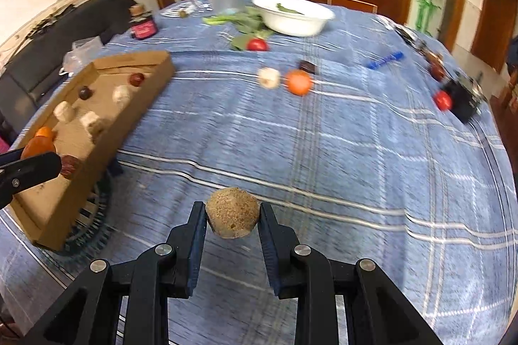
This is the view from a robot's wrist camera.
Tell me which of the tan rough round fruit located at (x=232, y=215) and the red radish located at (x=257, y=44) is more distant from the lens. The red radish.
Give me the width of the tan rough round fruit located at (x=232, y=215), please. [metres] 0.027 m.
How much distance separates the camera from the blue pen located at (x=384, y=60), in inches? 11.1 in.
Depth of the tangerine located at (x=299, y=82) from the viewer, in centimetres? 23.9 cm.
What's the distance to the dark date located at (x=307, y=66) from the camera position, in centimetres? 26.9 cm.
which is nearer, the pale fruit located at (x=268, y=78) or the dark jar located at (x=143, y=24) The pale fruit.
